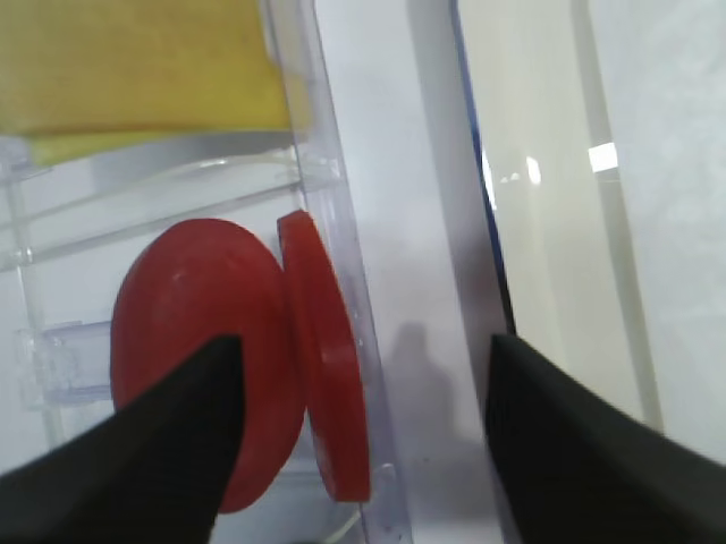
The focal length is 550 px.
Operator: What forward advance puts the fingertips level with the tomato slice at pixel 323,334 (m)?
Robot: 0.008 m.
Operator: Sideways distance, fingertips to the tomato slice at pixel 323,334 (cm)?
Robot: Around 1.0 cm to the left.
